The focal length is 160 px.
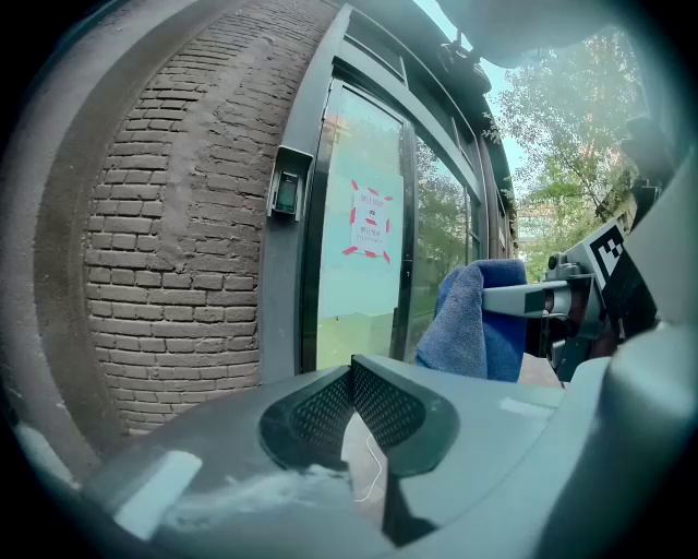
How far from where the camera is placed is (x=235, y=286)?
0.572 meters

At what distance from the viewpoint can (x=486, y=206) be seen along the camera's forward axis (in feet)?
8.083

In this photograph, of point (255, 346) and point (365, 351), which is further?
point (365, 351)

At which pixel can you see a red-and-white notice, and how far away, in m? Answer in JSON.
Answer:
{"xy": [371, 224], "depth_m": 1.019}

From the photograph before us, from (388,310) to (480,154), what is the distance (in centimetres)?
395.3

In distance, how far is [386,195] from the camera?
1.077 m

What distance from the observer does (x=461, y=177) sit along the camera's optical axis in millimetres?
1921

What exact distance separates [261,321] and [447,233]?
1955mm

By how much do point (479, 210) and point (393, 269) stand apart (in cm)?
280.5

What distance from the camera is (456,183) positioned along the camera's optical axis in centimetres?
190.9

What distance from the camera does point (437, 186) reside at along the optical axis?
1.562m

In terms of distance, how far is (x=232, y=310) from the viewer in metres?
0.569

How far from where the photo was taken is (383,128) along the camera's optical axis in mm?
1048

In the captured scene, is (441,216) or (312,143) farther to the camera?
(441,216)

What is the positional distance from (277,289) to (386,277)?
0.745 meters

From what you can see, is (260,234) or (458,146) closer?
(260,234)

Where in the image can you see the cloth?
[480, 318]

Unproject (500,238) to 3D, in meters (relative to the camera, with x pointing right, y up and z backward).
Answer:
(2.994, 0.765, -2.599)

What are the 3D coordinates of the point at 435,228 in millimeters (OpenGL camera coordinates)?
(846, 480, -1508)
